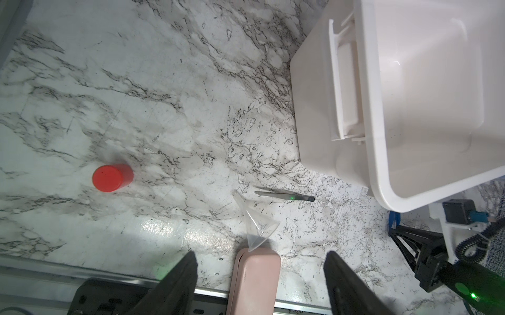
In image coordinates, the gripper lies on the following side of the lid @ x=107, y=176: right.
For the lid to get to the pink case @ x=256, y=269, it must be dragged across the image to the right.
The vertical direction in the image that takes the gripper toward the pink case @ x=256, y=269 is down.
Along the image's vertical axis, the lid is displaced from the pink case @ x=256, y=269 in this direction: up.
